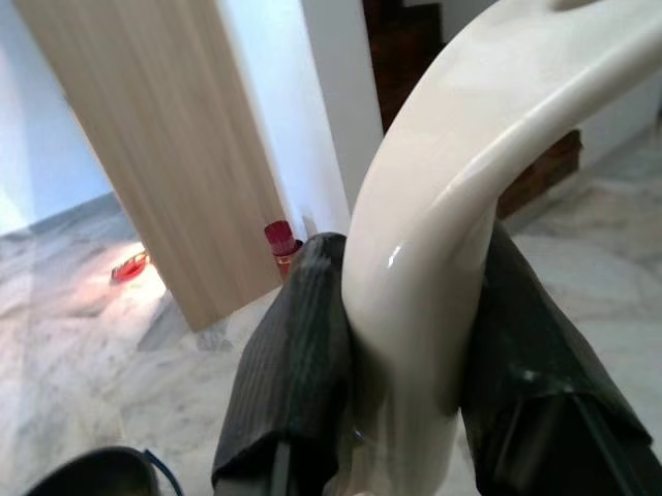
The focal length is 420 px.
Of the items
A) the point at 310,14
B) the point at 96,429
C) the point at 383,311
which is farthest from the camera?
the point at 96,429

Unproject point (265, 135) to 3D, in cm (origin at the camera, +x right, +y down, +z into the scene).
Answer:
(-19.8, -30.1, 120.6)

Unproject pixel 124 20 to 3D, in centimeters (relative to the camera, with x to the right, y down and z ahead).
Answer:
(-48.7, -51.1, 97.0)

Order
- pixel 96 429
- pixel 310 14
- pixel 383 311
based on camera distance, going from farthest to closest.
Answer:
pixel 96 429
pixel 310 14
pixel 383 311

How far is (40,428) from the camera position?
1129 millimetres

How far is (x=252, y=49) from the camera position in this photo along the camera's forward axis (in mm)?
1017

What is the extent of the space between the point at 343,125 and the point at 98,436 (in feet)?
3.224

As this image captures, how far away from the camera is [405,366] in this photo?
0.063 m

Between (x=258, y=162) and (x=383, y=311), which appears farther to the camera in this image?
(x=258, y=162)

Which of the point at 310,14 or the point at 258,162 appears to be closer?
the point at 310,14

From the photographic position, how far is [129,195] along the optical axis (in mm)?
1100

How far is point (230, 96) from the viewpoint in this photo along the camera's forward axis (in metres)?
1.161

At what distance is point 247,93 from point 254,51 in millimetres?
174

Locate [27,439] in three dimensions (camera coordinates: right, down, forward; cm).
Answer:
(-81.5, 53.1, 110.7)

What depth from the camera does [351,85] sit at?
2.948 feet

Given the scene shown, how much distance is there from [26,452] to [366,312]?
54.91 inches

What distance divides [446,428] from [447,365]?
0.020 meters

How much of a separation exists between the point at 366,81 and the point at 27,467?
123.3 centimetres

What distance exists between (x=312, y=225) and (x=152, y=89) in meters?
0.543

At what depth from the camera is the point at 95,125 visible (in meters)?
1.006

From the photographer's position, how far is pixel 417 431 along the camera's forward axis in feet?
0.238

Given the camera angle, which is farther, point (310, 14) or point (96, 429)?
point (96, 429)

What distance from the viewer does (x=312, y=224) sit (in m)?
1.200
